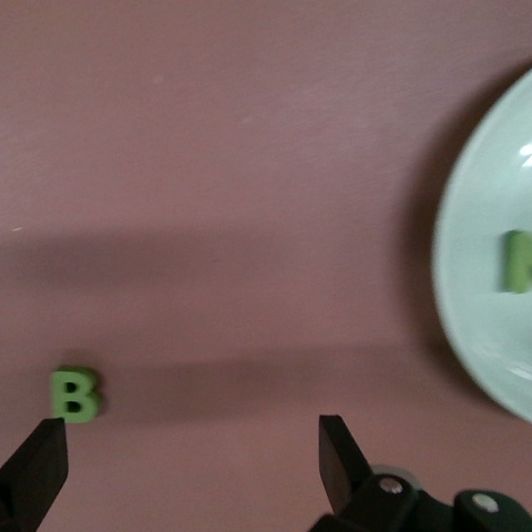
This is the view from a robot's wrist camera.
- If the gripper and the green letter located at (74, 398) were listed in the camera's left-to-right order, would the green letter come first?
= yes
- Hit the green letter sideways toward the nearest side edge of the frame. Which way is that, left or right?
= left
